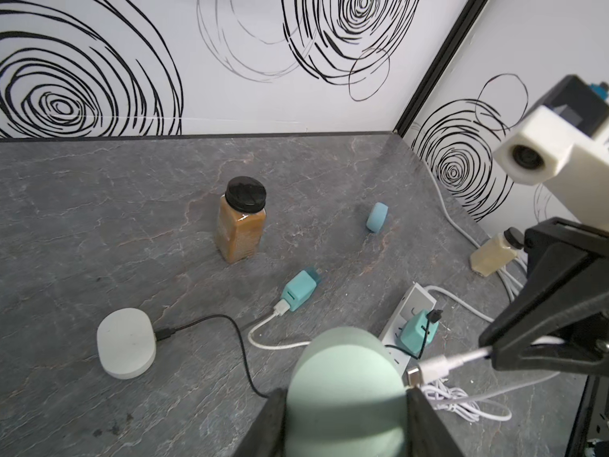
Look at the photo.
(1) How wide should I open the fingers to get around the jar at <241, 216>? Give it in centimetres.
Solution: 5.3 centimetres
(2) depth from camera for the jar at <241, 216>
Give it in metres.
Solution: 0.303 metres
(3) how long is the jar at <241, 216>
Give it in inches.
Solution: 4.2 inches
